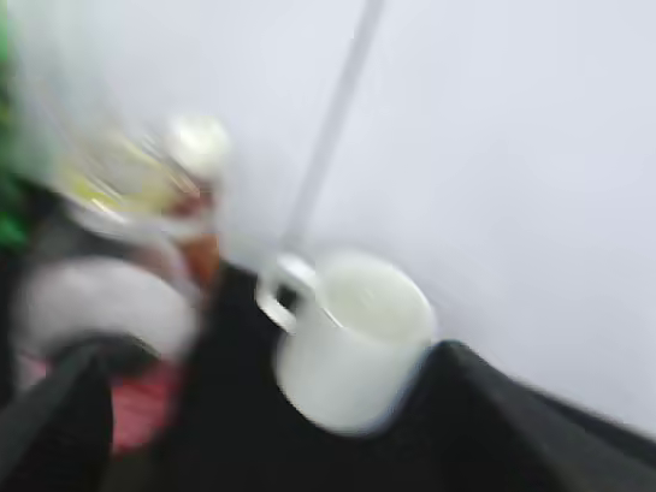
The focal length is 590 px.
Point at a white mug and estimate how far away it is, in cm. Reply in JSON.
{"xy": [361, 330], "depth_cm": 37.4}
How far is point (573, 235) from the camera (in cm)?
42.5
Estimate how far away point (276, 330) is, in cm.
42.6
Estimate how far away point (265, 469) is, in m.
0.35
